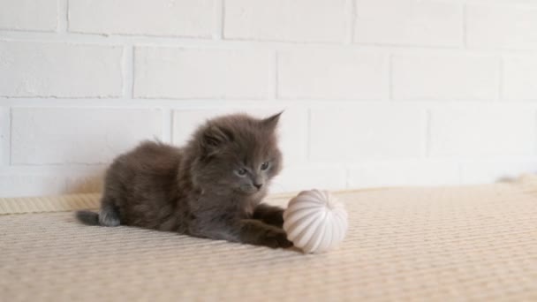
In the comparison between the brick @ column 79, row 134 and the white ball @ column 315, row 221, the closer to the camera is the white ball.
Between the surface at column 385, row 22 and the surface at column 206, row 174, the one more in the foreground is the surface at column 206, row 174.
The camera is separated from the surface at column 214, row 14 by 1.40 m.
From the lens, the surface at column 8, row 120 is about 1.31 m away.
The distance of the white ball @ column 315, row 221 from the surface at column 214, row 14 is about 0.48 m.
